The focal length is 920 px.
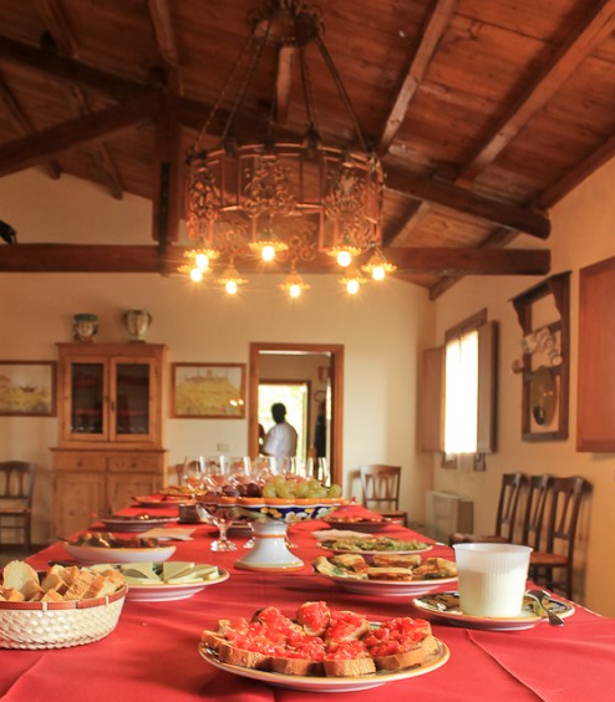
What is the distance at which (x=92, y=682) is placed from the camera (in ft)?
3.86

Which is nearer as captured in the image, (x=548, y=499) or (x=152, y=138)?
(x=548, y=499)

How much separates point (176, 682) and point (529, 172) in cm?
494

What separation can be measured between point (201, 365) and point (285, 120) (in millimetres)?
3159

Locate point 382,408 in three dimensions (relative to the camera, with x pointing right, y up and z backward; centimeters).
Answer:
(73, -56, -895)

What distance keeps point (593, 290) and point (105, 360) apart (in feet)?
15.9

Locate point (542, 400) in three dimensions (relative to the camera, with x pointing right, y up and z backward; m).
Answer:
(1.44, -0.30, -5.66)

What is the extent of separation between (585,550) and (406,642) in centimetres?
409

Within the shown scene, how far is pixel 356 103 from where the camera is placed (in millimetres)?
5630

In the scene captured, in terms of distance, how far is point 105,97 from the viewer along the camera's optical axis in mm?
6658

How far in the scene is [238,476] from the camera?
8.23ft

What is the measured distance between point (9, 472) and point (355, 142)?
14.9 feet

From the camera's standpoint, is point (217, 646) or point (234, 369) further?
point (234, 369)

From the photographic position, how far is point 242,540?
2.88 meters

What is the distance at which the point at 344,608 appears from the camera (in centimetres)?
171

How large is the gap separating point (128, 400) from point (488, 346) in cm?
338

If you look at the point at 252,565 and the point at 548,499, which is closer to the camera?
the point at 252,565

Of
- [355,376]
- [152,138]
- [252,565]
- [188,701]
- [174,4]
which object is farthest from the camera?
[355,376]

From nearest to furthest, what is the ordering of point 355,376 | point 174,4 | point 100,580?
point 100,580 < point 174,4 < point 355,376

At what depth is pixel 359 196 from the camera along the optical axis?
155 inches

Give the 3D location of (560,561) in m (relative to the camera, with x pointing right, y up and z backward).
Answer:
(1.31, -1.09, -4.78)

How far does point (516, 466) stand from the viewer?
635cm

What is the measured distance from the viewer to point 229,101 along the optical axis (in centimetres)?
647
